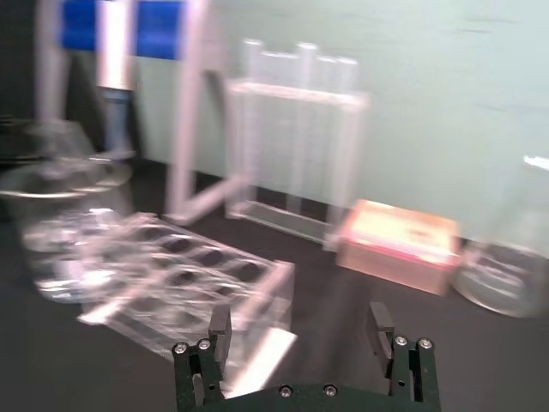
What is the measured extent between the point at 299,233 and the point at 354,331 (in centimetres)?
17.0

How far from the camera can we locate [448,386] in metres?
0.264

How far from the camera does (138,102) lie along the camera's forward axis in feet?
3.294

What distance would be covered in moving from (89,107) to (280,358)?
890 mm

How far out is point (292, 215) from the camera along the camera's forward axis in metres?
0.495

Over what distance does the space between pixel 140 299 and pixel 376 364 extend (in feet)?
0.726

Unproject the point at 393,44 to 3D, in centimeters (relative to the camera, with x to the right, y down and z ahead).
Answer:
(22.6, -30.7, 63.5)

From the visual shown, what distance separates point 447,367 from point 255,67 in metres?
0.366

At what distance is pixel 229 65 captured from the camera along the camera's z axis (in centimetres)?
85.4

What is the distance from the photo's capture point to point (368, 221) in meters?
0.386

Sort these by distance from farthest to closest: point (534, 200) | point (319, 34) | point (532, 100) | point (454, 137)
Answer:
point (319, 34)
point (454, 137)
point (532, 100)
point (534, 200)

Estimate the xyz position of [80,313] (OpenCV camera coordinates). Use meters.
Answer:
(-0.180, 0.100, 0.312)

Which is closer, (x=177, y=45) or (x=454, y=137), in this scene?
(x=177, y=45)

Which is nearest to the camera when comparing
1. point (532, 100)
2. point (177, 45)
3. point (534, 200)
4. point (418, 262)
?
point (534, 200)

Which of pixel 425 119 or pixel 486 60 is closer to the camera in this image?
pixel 486 60

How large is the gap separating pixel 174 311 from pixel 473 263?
0.987 ft

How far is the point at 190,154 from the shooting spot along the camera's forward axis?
1.455ft

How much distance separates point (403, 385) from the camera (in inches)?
4.50

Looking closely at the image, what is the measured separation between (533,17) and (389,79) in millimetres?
229

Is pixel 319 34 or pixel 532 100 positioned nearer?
pixel 532 100

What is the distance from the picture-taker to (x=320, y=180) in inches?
31.65

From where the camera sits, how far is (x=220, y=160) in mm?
1009

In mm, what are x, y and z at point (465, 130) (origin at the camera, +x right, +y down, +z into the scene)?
(366, -147, 642)
